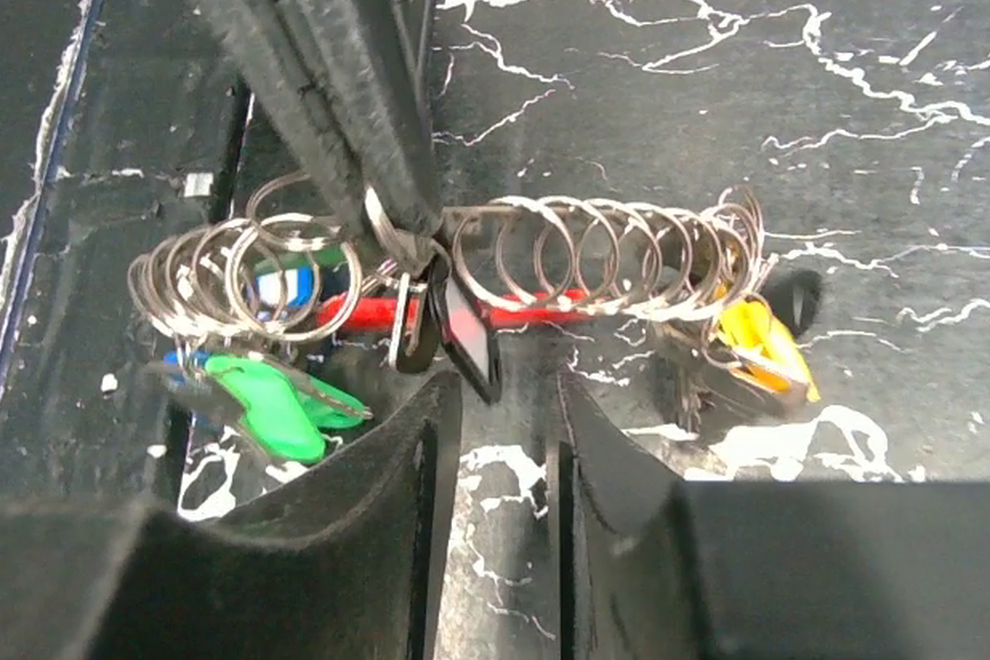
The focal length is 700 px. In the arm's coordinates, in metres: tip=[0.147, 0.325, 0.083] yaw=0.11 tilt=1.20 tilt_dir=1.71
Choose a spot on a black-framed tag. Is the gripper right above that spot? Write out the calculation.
Black-framed tag: pixel (452, 305)
Where the gripper would land: (524, 430)
Gap right in the picture: about -0.008 m
Gap up in the picture: about 0.014 m
Picture right, in the arm's axes = (cos(yaw), sin(yaw)) = (cos(0.11), sin(0.11)) = (0.994, 0.110)
Picture up, in the arm's axes = (-sin(yaw), cos(yaw)) = (-0.110, 0.994)
Move = gap right * picture right + gap up * picture up = -0.008 * (0.994, 0.110) + 0.014 * (-0.110, 0.994) = (-0.009, 0.013) m
Goal = tip + move = (0.147, 0.325) + (-0.009, 0.013) = (0.138, 0.338) m
Length of the move = sqrt((-0.009)^2 + 0.013^2) = 0.016 m
Lined up (within 0.02 m)? 0.016 < 0.02, so yes
